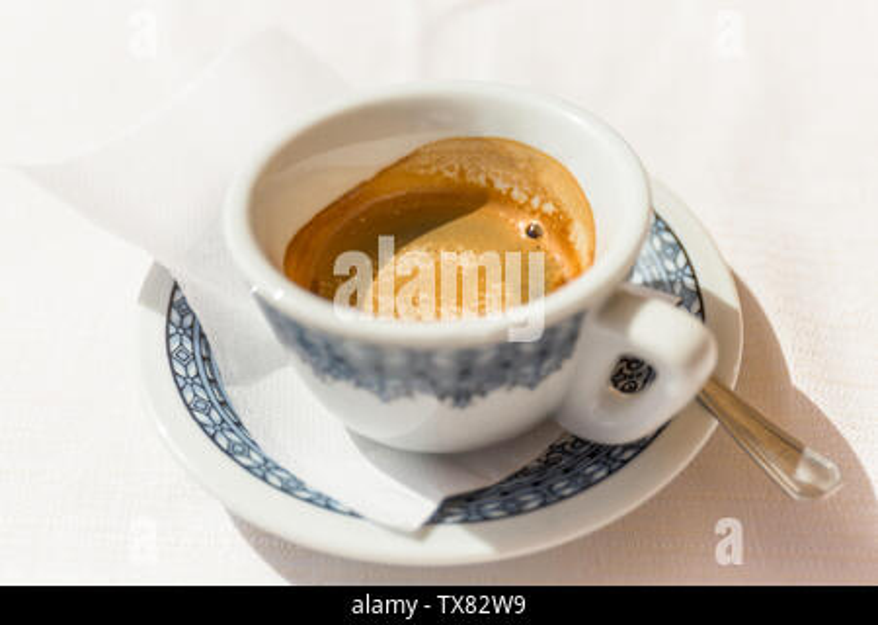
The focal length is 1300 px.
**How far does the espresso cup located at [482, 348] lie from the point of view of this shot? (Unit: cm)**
22.9

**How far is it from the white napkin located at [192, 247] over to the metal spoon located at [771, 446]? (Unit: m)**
0.130

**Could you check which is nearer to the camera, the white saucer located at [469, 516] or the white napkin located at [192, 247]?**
white saucer

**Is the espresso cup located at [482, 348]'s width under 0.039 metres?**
no

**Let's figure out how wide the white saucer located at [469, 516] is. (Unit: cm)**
10.7

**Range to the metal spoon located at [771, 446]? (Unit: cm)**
25.6

